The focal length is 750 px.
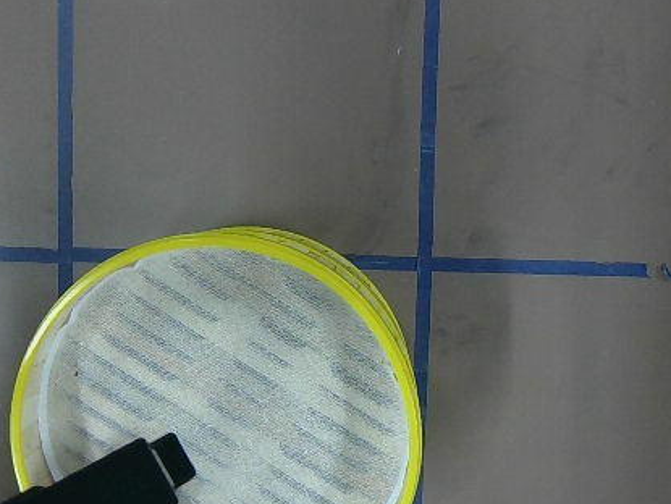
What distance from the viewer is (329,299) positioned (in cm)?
42.7

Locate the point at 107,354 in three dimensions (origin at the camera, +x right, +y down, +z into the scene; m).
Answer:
(-0.131, 0.060, 0.445)

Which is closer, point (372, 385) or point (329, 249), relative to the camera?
point (372, 385)

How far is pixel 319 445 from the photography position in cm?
43.8

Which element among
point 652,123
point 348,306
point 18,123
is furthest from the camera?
point 18,123

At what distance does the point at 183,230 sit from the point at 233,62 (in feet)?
0.390

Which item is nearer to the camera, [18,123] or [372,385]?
[372,385]

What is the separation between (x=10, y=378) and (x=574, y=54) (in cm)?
44.8

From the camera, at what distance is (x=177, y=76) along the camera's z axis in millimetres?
518

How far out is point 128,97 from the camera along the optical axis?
522 millimetres

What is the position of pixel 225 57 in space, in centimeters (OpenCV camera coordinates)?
(-7.3, -13.1, 51.5)

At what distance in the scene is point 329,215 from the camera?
1.693ft

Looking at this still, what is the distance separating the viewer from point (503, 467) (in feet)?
1.701

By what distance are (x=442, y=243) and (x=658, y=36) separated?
204 mm

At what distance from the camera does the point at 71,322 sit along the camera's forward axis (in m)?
0.431

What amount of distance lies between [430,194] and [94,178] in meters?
0.229

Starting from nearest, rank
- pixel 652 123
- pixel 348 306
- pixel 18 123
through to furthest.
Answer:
pixel 348 306 → pixel 652 123 → pixel 18 123

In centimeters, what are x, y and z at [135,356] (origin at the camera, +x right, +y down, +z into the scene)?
(-11.5, 6.1, 44.4)

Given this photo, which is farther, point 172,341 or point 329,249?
point 329,249

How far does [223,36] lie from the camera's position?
0.514 m

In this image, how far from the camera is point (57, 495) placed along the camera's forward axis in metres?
0.260

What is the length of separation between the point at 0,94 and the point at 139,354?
8.50 inches

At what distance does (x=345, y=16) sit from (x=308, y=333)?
0.219 metres
